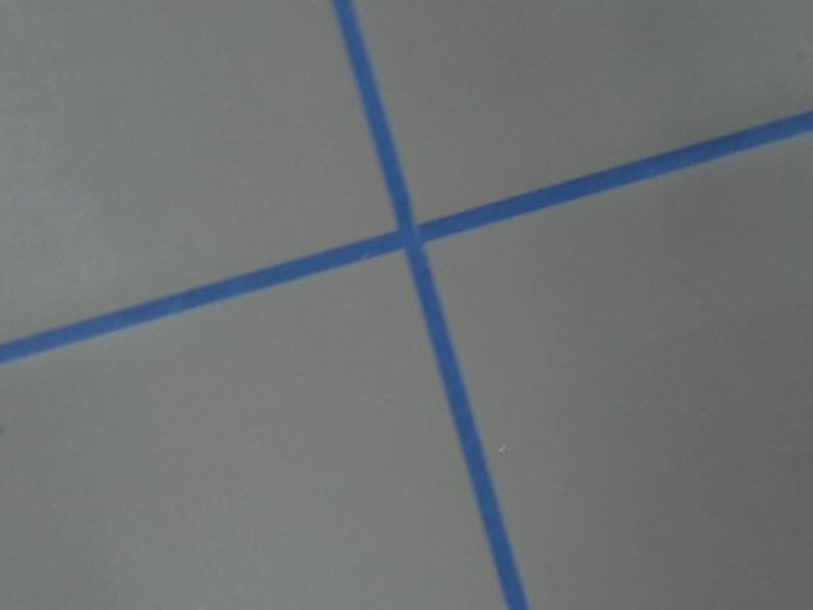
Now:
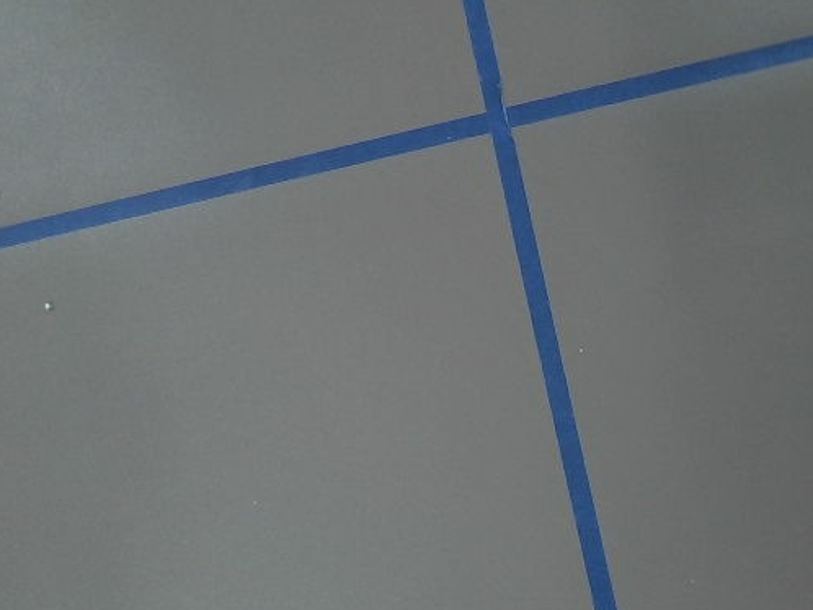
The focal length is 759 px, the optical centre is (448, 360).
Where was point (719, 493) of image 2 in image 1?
[639, 578]
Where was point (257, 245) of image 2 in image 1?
[190, 365]
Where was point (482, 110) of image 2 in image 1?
[395, 227]
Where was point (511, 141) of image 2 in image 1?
[424, 255]
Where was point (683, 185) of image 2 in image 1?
[587, 288]
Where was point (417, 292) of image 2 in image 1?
[344, 402]
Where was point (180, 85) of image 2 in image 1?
[110, 217]
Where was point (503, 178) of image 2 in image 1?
[419, 290]
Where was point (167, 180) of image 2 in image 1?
[101, 307]
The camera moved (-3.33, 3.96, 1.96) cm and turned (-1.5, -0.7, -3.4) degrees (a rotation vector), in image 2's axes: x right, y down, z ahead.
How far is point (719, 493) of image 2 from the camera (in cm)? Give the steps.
In image 1: (639, 578)
Lens distortion: small
Corrected for the turn = (639, 578) rotated by (1.5, 0.7, 3.4) degrees = (635, 568)
Disparity in x = 635 - 719 = -84 px
Pixels from centre = 635 - 448 = 187 px
Depth = (focal length × move right - pixels from centre × move ahead) / disparity = (759 × (-3.33) - 187 × 1.96) / (-84) = (-2527.47 - 366.52) / (-84) = -2893.99 / (-84) = 34.5 cm
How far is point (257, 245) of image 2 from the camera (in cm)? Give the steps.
In image 1: (190, 365)
Lens distortion: small
Corrected for the turn = (190, 365) rotated by (1.5, 0.7, 3.4) degrees = (201, 330)
Disparity in y = 330 - 245 = 85 px
Pixels from centre = 330 - 360 = -30 px
Depth = (focal length × move down - pixels from centre × move ahead) / disparity = (759 × 3.96 - (-30) × 1.96) / 85 = (3005.64 - (-58.8)) / 85 = 3064.44 / 85 = 36.1 cm
